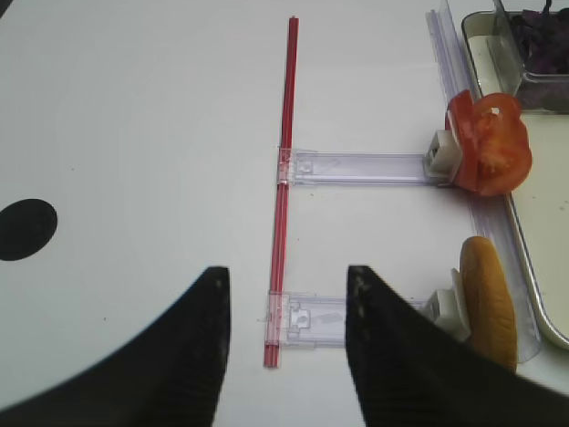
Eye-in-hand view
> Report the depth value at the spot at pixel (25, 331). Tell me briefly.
Measured from the camera, the spot at pixel (25, 331) is 341 mm away.
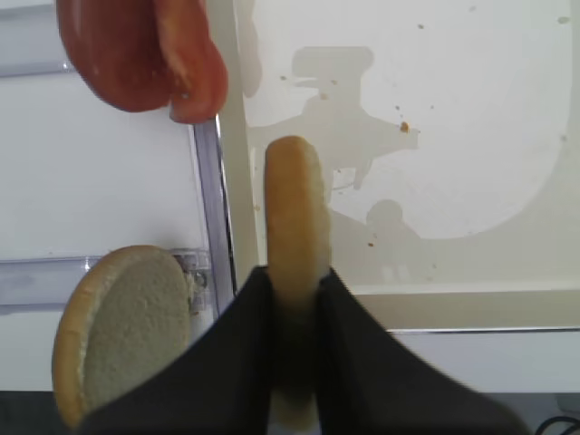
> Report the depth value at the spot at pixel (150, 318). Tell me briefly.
Measured from the camera, the spot at pixel (150, 318) is 227 mm away.
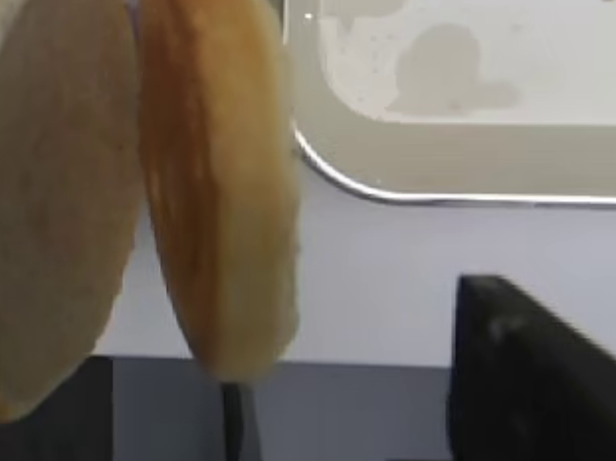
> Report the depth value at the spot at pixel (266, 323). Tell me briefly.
Measured from the camera, the spot at pixel (266, 323) is 164 mm away.
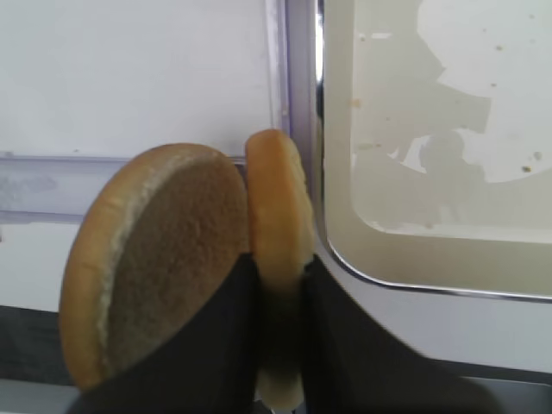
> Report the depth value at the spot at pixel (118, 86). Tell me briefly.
Measured from the camera, the spot at pixel (118, 86) is 181 mm away.
